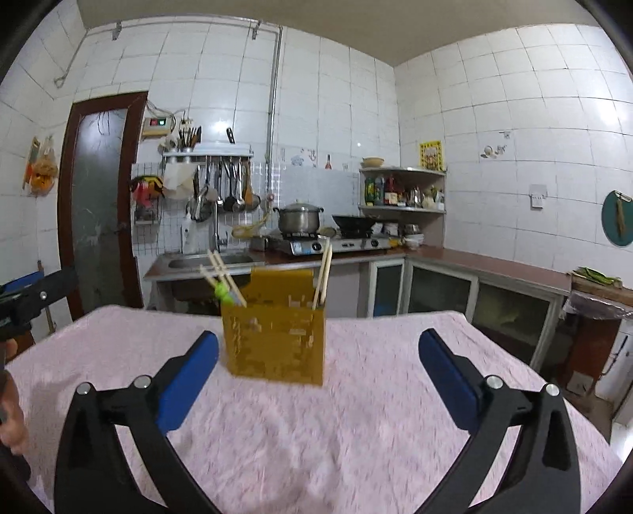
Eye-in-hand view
Say the depth of the yellow perforated utensil holder at column 273, row 344. In mm, please.
330 millimeters

Work out how far the green spatula at column 222, row 293 is from the camera's viewpoint. In mm, please.
319 millimeters

How far does the camera sit from the spot at pixel column 147, row 144, in mm?
1137 millimeters

What's the depth to the pink tablecloth at column 356, row 415, in mm?
269 millimeters

Estimate the camera's range to the pot at column 299, row 218. In mm, please.
1347 millimeters

How much larger is the depth of the spot at pixel column 268, row 119 than that of the spot at pixel column 342, row 363, in mm?
1113 millimeters

Estimate the camera's range to the spot at pixel column 190, row 438. In mm, please.
203 millimeters

